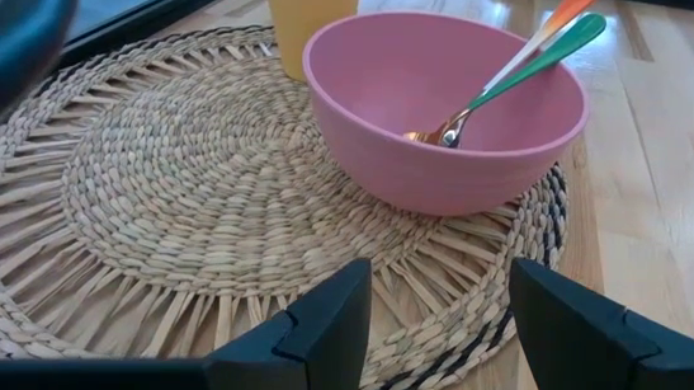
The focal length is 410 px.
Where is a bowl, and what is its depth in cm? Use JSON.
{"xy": [399, 65], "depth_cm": 27.4}
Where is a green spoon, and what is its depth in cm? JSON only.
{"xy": [590, 24], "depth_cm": 23.4}
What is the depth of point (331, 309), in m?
0.074
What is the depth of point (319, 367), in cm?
6.3
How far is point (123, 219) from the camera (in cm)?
21.5
